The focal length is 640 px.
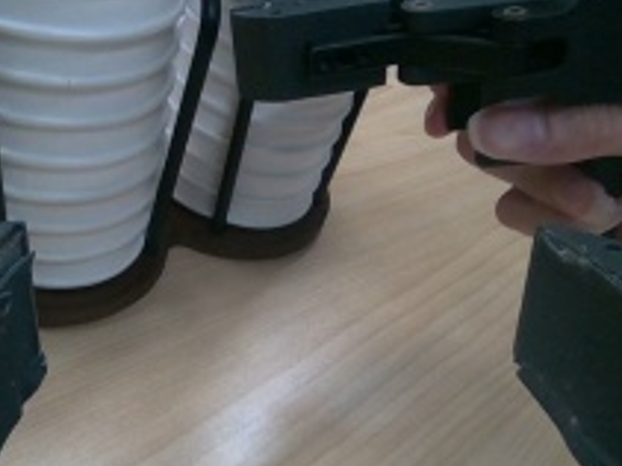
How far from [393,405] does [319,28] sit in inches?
6.65

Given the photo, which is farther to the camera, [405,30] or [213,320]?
[213,320]

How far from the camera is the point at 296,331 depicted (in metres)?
0.288

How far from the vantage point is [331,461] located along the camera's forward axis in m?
0.243

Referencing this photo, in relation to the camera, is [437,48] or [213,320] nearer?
[437,48]

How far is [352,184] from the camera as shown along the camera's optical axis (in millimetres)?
395

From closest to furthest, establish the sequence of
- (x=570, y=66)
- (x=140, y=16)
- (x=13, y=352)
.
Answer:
1. (x=13, y=352)
2. (x=570, y=66)
3. (x=140, y=16)

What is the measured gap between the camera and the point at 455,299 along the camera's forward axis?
13.47 inches

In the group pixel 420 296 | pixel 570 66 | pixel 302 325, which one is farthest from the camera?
pixel 420 296

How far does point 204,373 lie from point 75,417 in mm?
55

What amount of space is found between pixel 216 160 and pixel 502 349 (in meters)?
0.167

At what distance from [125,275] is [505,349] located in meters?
0.188

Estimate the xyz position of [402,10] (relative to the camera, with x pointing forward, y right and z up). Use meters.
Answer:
(0.165, 0.022, 0.055)

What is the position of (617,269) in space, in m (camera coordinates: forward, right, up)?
(0.094, 0.042, -0.005)

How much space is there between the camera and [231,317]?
28.2cm

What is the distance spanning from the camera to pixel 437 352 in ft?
1.008

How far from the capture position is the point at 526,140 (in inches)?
6.78

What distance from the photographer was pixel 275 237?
0.314m

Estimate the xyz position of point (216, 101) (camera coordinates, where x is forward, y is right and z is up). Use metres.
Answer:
(0.272, -0.041, 0.055)

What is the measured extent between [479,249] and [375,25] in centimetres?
23.8

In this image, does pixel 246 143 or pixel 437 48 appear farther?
pixel 246 143

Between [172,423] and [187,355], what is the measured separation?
3.3cm

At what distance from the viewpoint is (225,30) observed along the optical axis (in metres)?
0.255
